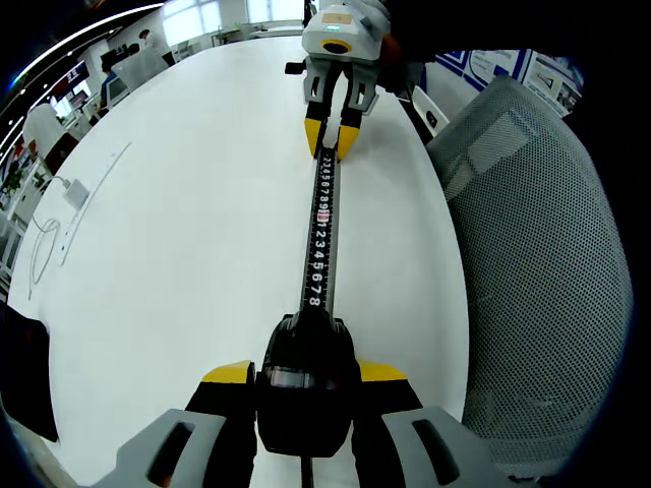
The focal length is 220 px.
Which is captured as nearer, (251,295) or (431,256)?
(251,295)

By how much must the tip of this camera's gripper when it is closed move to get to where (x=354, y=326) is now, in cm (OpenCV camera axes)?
(2.9, -0.2, 5.1)

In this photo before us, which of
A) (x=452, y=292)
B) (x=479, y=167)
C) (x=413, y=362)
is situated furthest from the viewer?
(x=479, y=167)

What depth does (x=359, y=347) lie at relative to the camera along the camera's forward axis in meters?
0.160

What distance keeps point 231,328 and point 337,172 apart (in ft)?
0.636

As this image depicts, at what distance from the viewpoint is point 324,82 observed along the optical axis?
186 millimetres

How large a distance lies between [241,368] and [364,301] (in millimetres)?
116

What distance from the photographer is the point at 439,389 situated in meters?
0.142

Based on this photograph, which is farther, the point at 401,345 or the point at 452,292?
the point at 452,292

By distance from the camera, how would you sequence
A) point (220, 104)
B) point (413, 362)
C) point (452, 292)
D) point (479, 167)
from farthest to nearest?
point (220, 104)
point (479, 167)
point (452, 292)
point (413, 362)

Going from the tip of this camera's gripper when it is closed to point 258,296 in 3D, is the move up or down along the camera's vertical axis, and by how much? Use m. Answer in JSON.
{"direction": "up", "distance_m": 0.026}

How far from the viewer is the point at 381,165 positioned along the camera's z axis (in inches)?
9.76

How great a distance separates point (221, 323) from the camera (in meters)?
0.163

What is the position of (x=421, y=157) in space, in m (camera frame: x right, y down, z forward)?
(0.159, -0.147, 0.265)

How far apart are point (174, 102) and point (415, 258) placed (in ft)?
2.113

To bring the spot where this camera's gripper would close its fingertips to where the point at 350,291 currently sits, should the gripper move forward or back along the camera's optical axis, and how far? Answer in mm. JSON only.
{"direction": "forward", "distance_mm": 64}

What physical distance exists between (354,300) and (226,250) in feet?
0.407

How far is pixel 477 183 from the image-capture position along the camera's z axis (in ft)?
0.685

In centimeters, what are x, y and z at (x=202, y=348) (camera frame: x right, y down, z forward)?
(-9.3, 7.6, 15.3)

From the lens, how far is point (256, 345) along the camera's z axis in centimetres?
15.8

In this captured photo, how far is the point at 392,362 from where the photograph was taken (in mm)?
154

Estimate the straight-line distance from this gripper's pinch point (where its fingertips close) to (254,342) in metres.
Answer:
0.067

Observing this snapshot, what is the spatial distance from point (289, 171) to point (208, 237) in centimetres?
11.7

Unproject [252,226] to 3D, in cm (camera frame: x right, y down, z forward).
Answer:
(-5.9, -3.0, 20.2)

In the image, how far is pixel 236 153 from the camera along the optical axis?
0.824 ft

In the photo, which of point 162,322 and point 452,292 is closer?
point 162,322

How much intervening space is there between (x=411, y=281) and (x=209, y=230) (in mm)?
203
